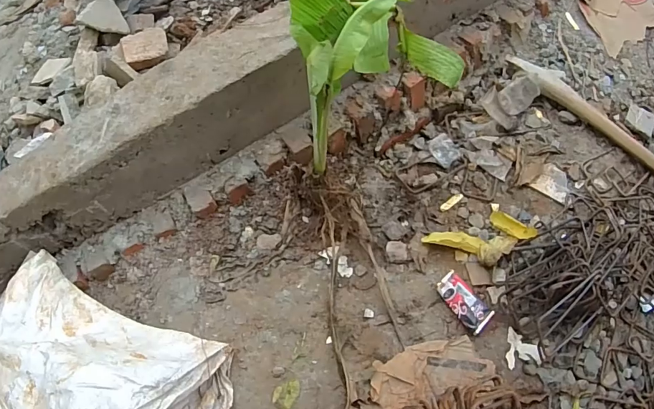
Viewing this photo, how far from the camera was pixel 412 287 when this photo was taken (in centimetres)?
74.1

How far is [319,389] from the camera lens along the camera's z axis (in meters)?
0.633

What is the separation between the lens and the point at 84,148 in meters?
0.677

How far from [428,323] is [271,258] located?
0.985ft

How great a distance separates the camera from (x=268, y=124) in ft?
2.697

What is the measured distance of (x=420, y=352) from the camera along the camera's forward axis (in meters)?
0.669

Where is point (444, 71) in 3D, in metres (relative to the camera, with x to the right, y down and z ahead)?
(0.165, -0.172, 0.563)

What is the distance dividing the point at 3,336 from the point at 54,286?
5.67 inches

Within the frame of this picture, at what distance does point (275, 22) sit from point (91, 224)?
524mm

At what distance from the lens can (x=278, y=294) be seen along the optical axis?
0.731m

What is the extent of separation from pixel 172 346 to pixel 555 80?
942mm

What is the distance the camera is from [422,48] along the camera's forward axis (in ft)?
1.894

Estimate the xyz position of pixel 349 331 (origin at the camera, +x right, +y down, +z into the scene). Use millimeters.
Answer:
(42, 201, 688)

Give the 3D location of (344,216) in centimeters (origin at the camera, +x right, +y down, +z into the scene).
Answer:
(3.1, 2.1, 77.8)

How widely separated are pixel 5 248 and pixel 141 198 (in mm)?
290

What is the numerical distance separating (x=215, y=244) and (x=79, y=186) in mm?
272

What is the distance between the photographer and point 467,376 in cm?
65.5

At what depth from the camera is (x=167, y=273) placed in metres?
0.769
